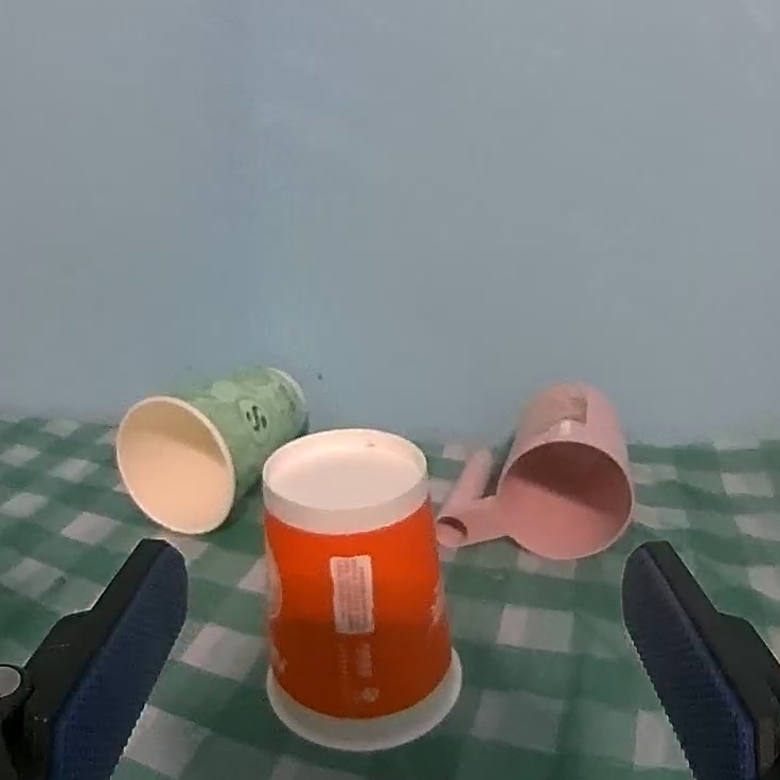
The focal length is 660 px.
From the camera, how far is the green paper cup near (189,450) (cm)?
41.4 centimetres

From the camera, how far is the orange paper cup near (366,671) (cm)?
22.2 centimetres

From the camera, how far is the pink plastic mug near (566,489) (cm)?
38.5 centimetres

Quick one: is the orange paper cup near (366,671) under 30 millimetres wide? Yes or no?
no

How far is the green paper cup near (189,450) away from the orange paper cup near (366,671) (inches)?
9.4 inches

